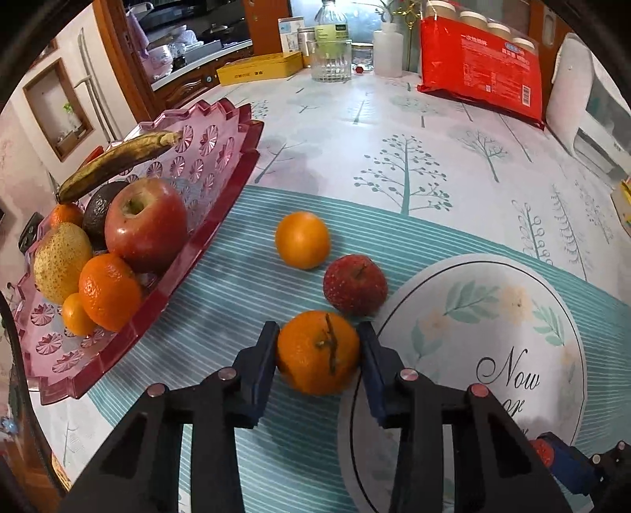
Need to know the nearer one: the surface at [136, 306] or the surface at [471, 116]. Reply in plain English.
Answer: Of the surface at [136, 306] and the surface at [471, 116], the camera is closer to the surface at [136, 306].
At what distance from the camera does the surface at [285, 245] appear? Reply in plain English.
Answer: The estimated depth of the surface at [285, 245] from the camera is 13.5 cm.
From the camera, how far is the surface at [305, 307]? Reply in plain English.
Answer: The distance from the camera to the surface at [305, 307] is 14.0 cm.
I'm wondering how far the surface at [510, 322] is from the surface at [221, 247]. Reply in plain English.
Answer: As the crow flies, the surface at [221, 247] to the surface at [510, 322] is 21.0 cm.
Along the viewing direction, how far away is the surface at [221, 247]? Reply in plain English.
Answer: Measured from the camera, the surface at [221, 247] is 16.9 cm away.
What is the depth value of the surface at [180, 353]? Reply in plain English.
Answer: Relative to the camera, the surface at [180, 353] sits at a depth of 13.0 cm.
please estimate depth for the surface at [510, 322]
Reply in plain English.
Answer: In camera coordinates, the surface at [510, 322] has a depth of 11.8 cm.
